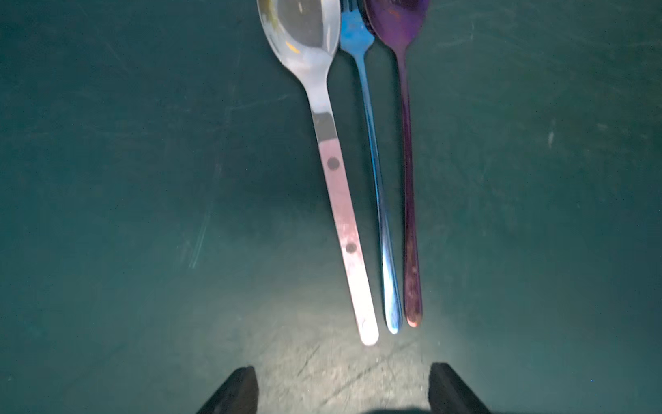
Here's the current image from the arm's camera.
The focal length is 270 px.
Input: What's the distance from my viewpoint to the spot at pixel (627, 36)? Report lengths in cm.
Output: ~17.0 cm.
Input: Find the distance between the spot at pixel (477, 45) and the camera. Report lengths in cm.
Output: ~16.4 cm.
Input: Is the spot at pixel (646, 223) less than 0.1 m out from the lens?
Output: No.
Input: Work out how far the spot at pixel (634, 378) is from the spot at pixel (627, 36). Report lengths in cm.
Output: ~22.7 cm.
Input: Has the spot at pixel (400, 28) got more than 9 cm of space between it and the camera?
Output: Yes.
